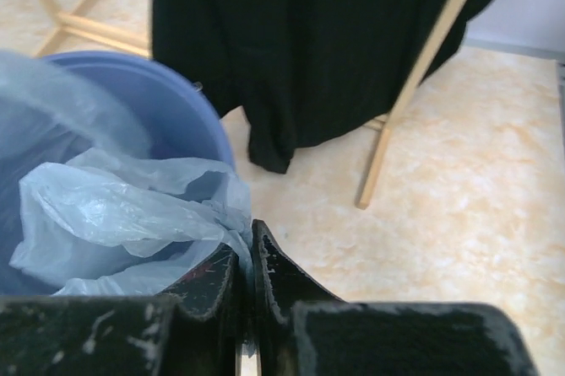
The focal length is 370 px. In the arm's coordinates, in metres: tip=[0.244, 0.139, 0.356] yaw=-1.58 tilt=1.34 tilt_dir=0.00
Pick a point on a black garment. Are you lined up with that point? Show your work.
Black garment: pixel (296, 42)
Going straight down, the gripper lands at: (264, 316)
Offset right in the image ≈ 0.034 m
Offset up in the image ≈ 0.193 m
Image right, in the arm's axes = (cos(yaw), sin(yaw)) = (cos(-1.58), sin(-1.58)) = (-0.009, -1.000)
Image up, in the arm's axes = (-sin(yaw), cos(yaw)) = (1.000, -0.009)
Move = offset right × image right + offset up × image up = 0.034 × (-0.009, -1.000) + 0.193 × (1.000, -0.009) = (0.193, -0.036) m
Target = tip + move = (0.244, 0.139) + (0.193, -0.036) = (0.437, 0.103) m
Length of the move = √(0.193² + (-0.036)²) = 0.196 m
Lined up (within 0.02 m)? 0.196 ≥ 0.02, so no
